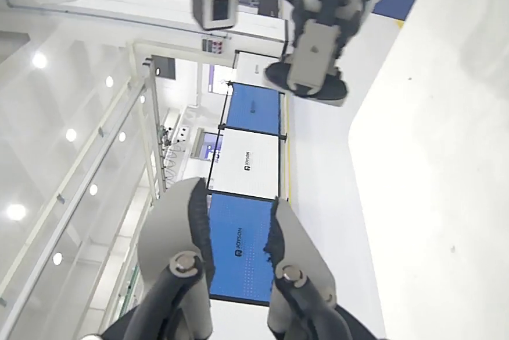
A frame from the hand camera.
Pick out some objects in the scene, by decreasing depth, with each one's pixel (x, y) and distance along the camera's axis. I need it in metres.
- blue partition panel: [252, 108]; 4.890 m
- round ceiling light: [39, 60]; 4.702 m
- round ceiling light: [15, 212]; 4.364 m
- white partition panel: [247, 163]; 4.163 m
- blue partition panel: [239, 226]; 3.441 m

